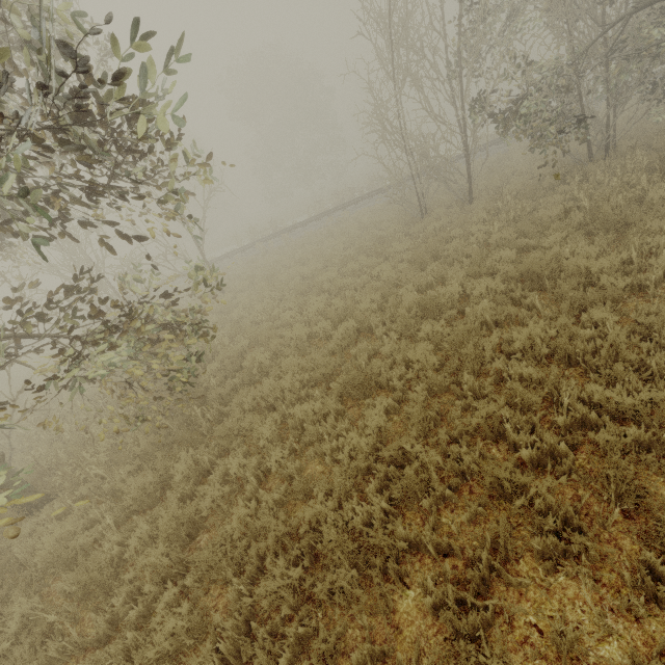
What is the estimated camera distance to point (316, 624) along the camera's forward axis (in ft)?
10.8

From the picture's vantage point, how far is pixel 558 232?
7.96 metres

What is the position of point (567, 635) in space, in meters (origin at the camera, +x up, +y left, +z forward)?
(-2.29, -1.78, 2.51)

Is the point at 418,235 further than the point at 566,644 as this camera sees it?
Yes

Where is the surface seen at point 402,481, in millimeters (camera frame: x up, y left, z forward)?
(-1752, -824, 3906)

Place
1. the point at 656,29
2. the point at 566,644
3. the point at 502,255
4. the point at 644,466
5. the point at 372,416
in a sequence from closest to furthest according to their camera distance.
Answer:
the point at 566,644 → the point at 644,466 → the point at 372,416 → the point at 502,255 → the point at 656,29

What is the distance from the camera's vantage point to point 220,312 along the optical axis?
47.4 feet

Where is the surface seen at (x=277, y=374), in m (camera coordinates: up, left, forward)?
(-1.03, 1.34, 8.16)

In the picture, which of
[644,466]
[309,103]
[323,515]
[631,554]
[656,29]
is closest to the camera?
[631,554]

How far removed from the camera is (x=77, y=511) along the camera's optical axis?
6.12 m

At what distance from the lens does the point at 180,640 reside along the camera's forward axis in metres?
3.49

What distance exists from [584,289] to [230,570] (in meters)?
7.38

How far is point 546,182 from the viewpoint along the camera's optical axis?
37.5 ft

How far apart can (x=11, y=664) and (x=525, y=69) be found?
15.6 metres

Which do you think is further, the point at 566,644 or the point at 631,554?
the point at 631,554

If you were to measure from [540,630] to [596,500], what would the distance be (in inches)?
54.4

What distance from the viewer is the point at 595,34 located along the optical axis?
959cm

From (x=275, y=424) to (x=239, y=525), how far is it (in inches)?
66.4

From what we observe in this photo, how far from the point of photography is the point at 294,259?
58.2 feet

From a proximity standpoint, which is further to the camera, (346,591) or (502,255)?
(502,255)

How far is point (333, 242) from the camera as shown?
17109 millimetres

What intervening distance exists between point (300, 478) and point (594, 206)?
959 centimetres

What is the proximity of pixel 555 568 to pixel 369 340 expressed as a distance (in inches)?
210
